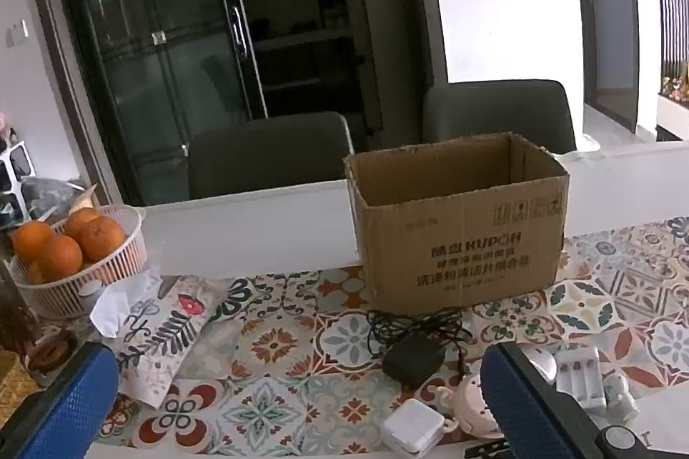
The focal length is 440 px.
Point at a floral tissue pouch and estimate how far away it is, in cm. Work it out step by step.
Location: (162, 327)
Opposite edges: (130, 309), (192, 346)
Size in pixels = √((192 − 130)² + (346 − 309)²) = 72 px
Actual size ≈ 8.3 cm
Distance = focal length × actual size ÷ size in pixels = 440 × 8.3 ÷ 72 = 50.7 cm
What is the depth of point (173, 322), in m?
0.486
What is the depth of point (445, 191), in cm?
55.5
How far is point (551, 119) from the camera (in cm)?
90.6
